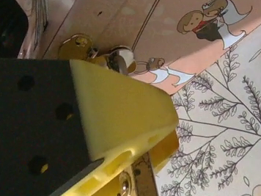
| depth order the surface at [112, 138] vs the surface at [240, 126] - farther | The surface at [240, 126] |
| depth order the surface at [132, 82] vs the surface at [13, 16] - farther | The surface at [13, 16] |
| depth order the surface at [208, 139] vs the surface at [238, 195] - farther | The surface at [208, 139] |
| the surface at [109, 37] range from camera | 141 millimeters |
